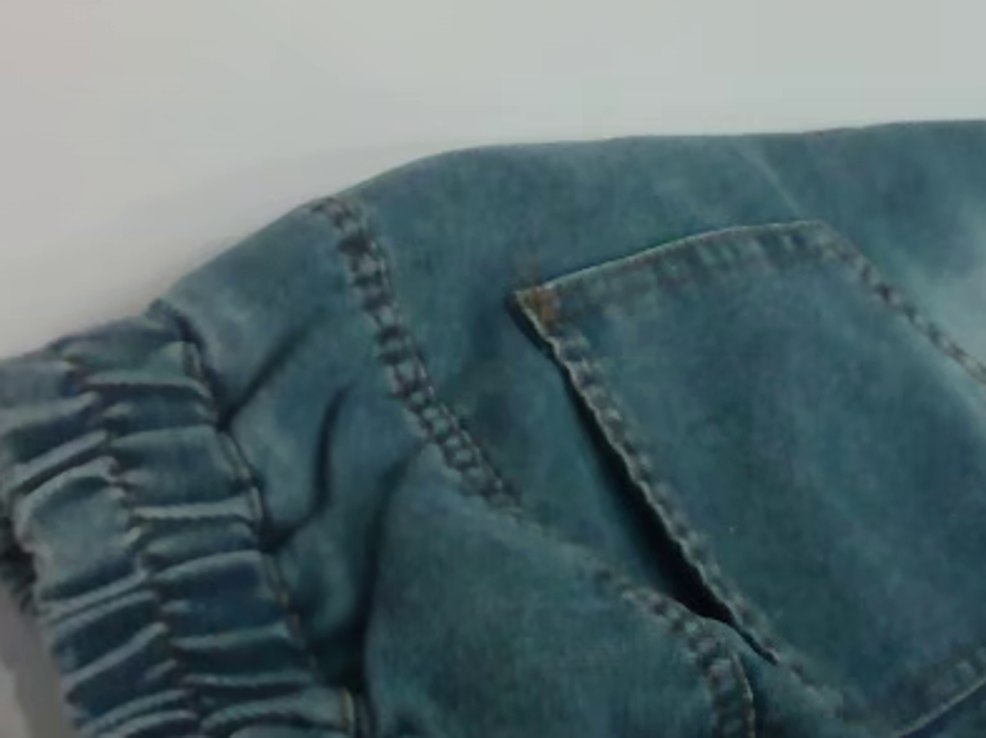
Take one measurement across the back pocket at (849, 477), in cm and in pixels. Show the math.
True span ≈ 12.5 cm
Opposite edges: (689, 239), (985, 678)
Span in the image = √((985 - 689)² + (678 - 239)²) = 529 px
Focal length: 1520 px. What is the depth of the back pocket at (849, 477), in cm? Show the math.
Distance = focal length · true span / span in the image = 1520 · 12.5 / 529 = 35.9 cm
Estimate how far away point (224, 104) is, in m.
0.334
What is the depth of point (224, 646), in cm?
25.9
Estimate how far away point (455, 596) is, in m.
0.278
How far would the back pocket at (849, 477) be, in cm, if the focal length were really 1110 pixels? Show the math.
Distance = focal length · true span / span in the image = 1110 · 12.5 / 529 = 26.2 cm
